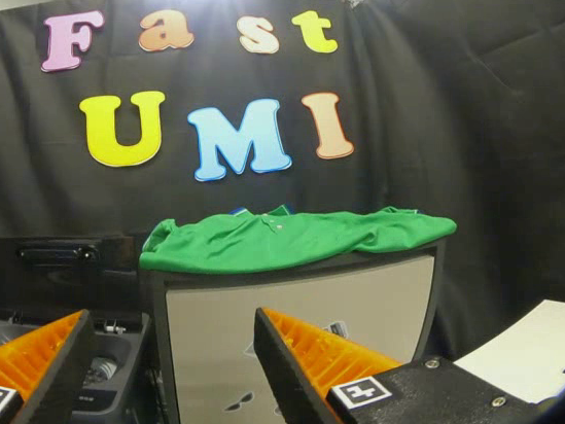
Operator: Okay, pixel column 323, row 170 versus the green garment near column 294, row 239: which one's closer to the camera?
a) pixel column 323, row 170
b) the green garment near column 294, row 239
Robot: b) the green garment near column 294, row 239
